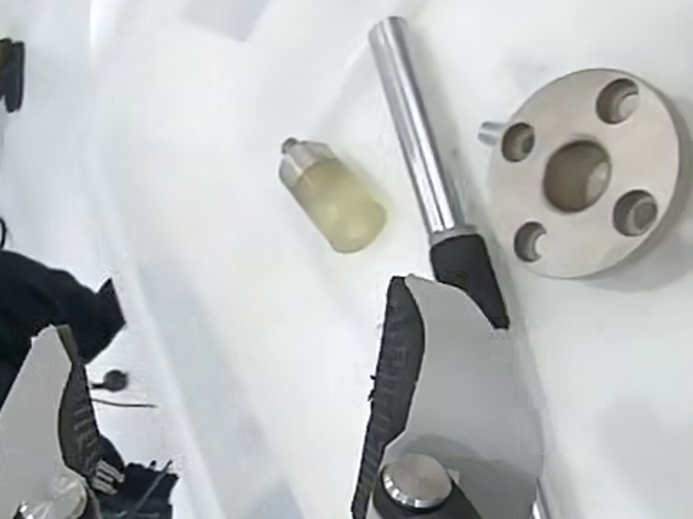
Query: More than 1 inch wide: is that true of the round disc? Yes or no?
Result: Yes
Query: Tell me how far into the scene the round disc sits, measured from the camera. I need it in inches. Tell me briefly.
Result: The depth is 7.7 inches.
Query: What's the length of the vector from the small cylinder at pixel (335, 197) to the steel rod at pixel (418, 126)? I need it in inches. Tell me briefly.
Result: 1.7 inches
